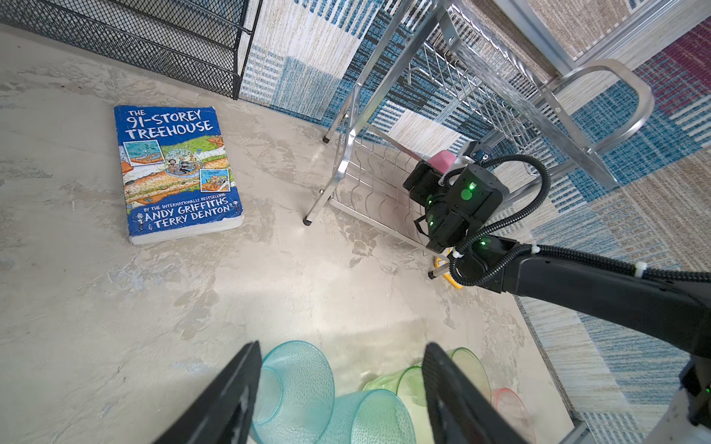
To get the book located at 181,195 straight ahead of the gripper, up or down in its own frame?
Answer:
Down.
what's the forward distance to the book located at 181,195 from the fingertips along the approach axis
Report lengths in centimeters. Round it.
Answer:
25 centimeters.
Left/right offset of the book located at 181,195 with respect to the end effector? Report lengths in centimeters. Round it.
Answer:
Left 21 centimeters.
